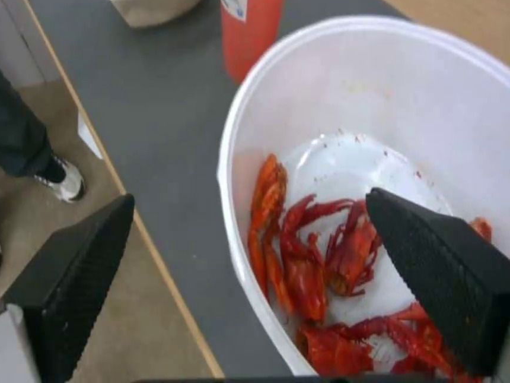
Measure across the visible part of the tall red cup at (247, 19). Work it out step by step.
Physical size ~ 5.9 cm
Edges: (222, 19), (280, 19)
Size in the image = 280 - 222 = 58 px
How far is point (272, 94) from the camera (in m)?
0.235
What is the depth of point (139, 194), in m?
0.281
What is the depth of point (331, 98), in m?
0.269
